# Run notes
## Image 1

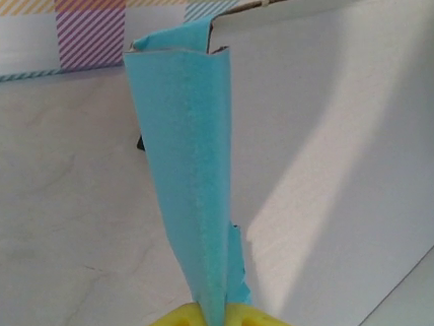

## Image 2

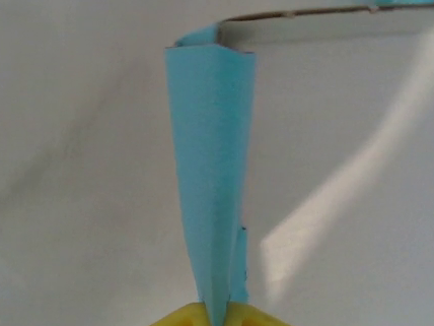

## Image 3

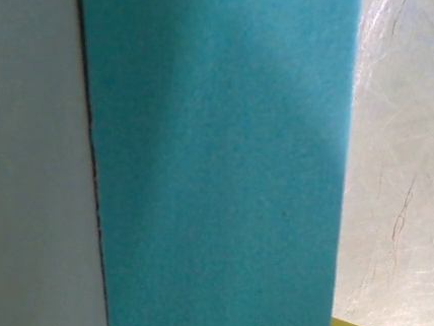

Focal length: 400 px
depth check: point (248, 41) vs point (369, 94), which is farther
point (369, 94)

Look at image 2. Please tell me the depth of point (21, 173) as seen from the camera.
around 0.218 metres

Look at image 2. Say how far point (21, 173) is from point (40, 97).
around 0.046 metres

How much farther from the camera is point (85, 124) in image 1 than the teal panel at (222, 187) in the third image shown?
0.446 metres

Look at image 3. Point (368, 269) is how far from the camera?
around 0.203 metres

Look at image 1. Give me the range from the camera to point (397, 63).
around 0.153 metres

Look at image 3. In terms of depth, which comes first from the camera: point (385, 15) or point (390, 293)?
point (385, 15)

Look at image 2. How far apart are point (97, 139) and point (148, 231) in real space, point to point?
around 0.061 metres

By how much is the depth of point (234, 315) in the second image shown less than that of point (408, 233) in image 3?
0.119 metres

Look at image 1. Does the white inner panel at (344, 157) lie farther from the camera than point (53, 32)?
no

